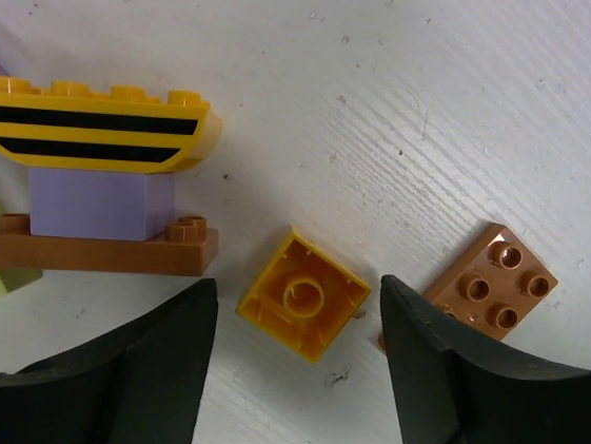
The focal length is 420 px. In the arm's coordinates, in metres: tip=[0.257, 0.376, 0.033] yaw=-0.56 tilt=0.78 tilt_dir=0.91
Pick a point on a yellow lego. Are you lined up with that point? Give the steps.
Yellow lego: at (304, 295)
Going straight down, the gripper lands at: (298, 284)
Gap right in the picture ~ 0.002 m
Gap up in the picture ~ -0.001 m
Picture right, in the arm's axes = (cos(yaw), sin(yaw)) = (cos(-0.56), sin(-0.56)) = (0.847, -0.531)
Picture up, in the arm's axes = (-sin(yaw), cos(yaw)) = (0.531, 0.847)
Move = gap right * picture right + gap up * picture up = 0.002 * (0.847, -0.531) + (-0.001) * (0.531, 0.847) = (0.001, -0.002) m
Target = tip + move = (0.257, 0.376) + (0.001, -0.002) = (0.258, 0.374) m
Length of the move = sqrt(0.001**2 + (-0.002)**2) = 0.002 m
Lined up (within 0.02 m)? 0.002 < 0.02, so yes
